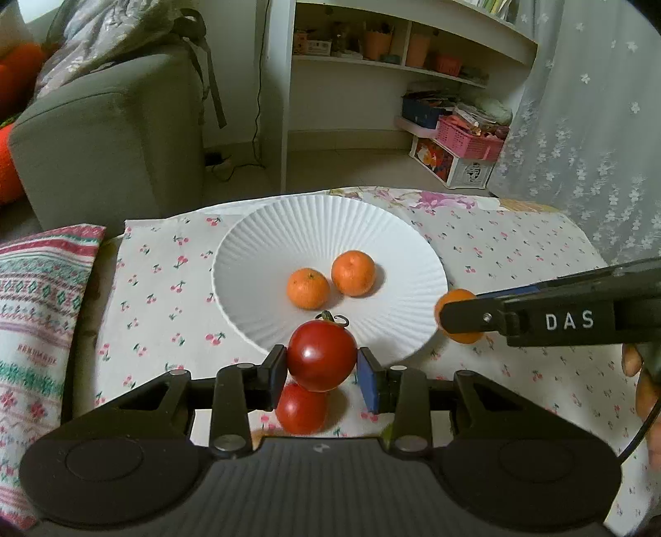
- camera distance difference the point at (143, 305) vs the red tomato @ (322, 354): 13.0 cm
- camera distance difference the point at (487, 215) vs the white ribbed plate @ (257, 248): 14.5 cm
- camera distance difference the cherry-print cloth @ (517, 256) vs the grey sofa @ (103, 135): 15.0 cm
